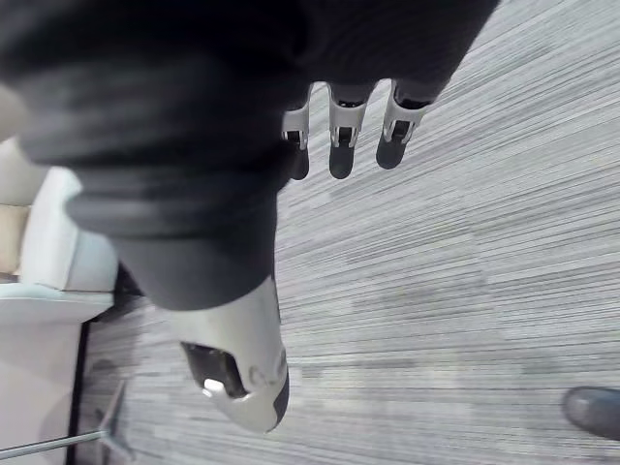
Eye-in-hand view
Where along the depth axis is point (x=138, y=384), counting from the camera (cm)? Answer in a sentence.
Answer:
Point (x=138, y=384) lies at roughly 128.2 centimeters from the camera.
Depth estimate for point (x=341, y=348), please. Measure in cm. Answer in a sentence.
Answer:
Along the camera's viewing axis, point (x=341, y=348) is 69.2 centimeters out.
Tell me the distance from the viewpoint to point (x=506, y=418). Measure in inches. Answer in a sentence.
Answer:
Looking through the camera, point (x=506, y=418) is about 18.6 inches away.
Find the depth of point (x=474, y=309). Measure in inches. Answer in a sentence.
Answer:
In this image, the depth of point (x=474, y=309) is roughly 21.1 inches.
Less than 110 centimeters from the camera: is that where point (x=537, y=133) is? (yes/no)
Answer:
yes
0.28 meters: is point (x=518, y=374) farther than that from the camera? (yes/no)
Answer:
yes
